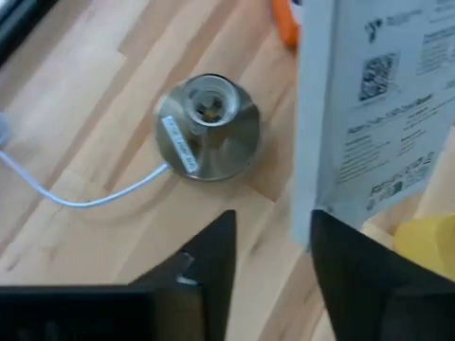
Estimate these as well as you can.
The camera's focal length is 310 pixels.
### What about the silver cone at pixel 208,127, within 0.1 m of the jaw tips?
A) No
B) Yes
A)

